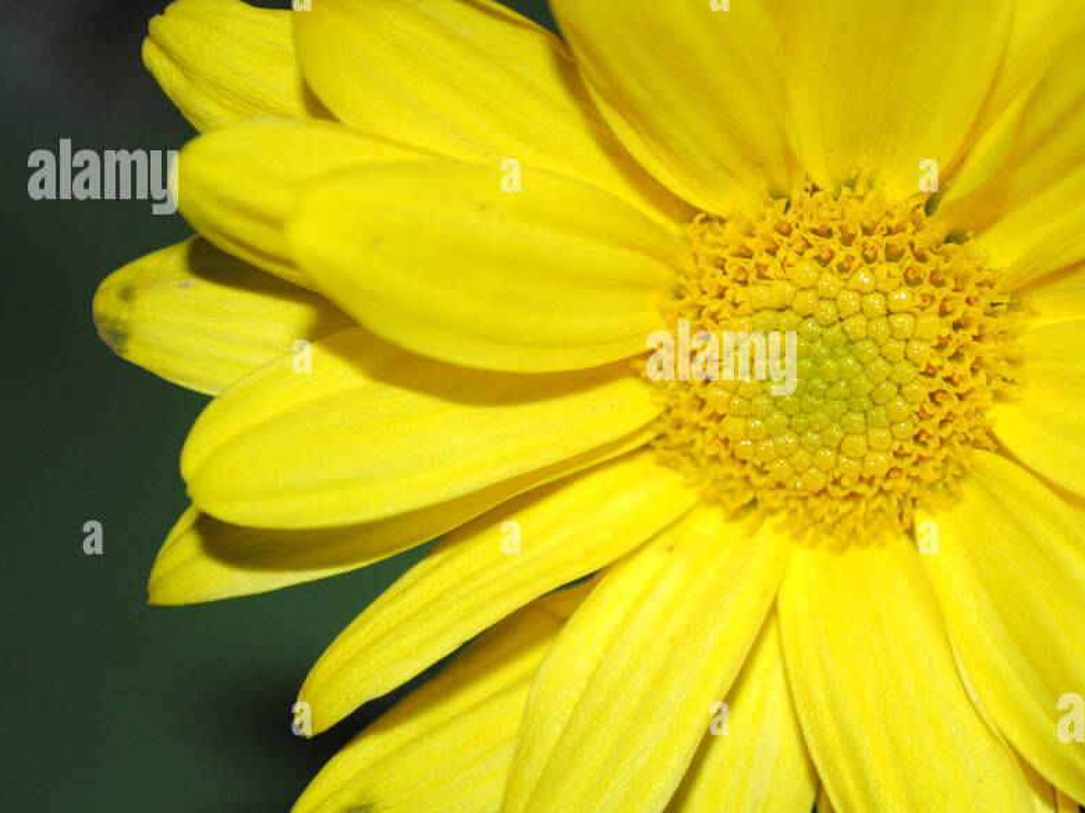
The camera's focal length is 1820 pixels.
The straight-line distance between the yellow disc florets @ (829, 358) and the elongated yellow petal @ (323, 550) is 2.3 cm.
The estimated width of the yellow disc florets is 1.5 cm.
